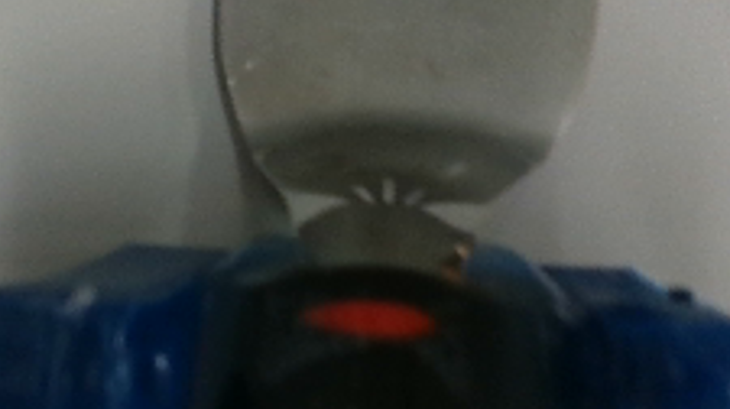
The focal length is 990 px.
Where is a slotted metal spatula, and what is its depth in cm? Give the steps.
Location: (407, 11)
Opposite edges: (222, 69), (585, 69)
Size in pixels = 585 - 222 = 363 px
Physical size ≈ 4.0 cm
Depth = focal length * physical size / size in pixels = 990 * 4.0 / 363 = 10.9 cm
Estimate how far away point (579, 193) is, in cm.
10.8
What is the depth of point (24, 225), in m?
0.113
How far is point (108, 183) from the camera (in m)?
0.113
